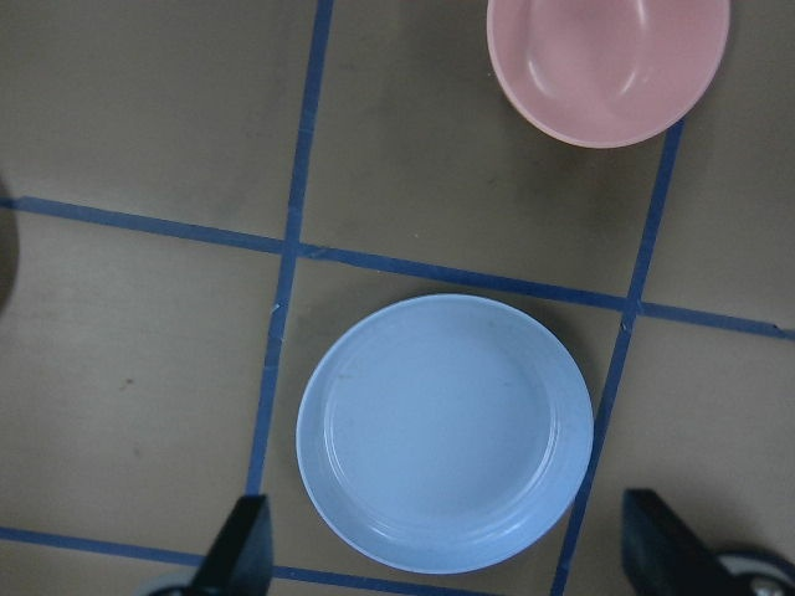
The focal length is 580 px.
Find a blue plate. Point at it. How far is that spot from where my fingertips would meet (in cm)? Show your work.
Where the fingertips would meet: pixel (442, 505), depth ≈ 16.0 cm
Blue plate: pixel (444, 432), depth ≈ 41.2 cm
Ahead = object depth - fingertip depth = 41.2 - 16.0 = 25.2 cm
Right of the fingertips ≈ 2.0 cm
Down from the fingertips ≈ 3.9 cm
Straight-line distance = √(ahead² + right² + down²) = √(25.2² + 2.0² + 3.9²) = 25.6 cm
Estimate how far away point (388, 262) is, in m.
0.392
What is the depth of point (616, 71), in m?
0.363
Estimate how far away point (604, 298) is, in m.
0.402
